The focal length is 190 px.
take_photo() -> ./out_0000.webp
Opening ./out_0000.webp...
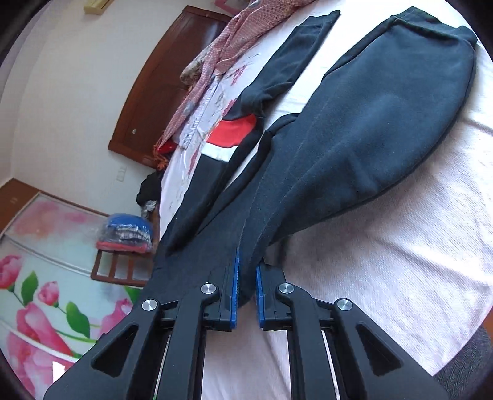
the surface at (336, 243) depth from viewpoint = 14.9 cm
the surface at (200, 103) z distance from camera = 95.4 cm
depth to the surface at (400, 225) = 10.5 cm
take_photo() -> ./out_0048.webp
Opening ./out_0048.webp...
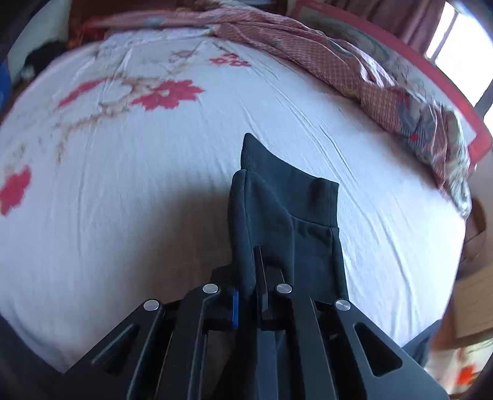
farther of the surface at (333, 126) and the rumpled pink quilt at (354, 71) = the rumpled pink quilt at (354, 71)
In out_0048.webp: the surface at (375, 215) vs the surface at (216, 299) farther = the surface at (375, 215)
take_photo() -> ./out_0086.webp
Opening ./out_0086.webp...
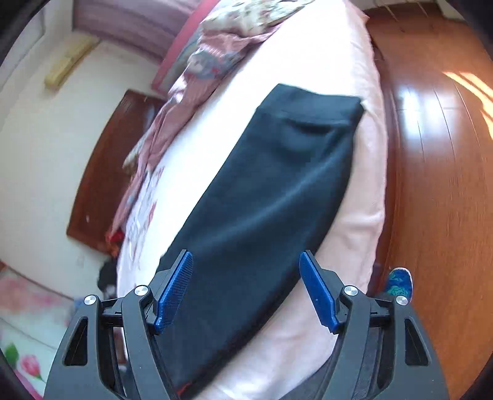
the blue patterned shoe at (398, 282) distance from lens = 33.3 cm
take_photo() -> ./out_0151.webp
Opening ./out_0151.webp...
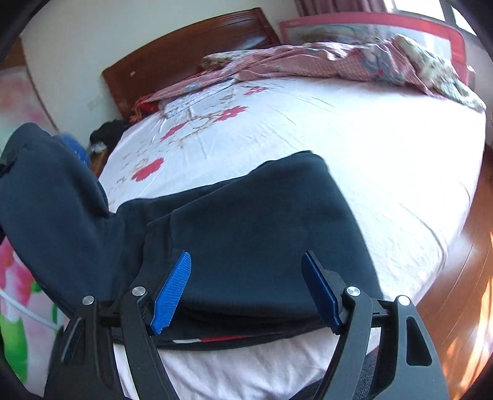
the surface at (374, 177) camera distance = 22.5 cm
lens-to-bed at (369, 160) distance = 24.7 cm
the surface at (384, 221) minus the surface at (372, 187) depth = -3.2 cm
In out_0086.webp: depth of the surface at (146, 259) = 51.7 cm
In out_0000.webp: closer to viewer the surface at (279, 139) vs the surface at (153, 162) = the surface at (279, 139)
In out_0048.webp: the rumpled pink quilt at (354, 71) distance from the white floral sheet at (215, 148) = 47.8 cm
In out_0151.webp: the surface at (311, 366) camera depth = 12.4 cm
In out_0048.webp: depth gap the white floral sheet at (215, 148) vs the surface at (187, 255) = 6.4 cm
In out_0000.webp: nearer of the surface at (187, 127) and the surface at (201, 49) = the surface at (187, 127)
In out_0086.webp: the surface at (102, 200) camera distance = 159.4 cm
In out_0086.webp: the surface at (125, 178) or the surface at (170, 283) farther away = the surface at (125, 178)
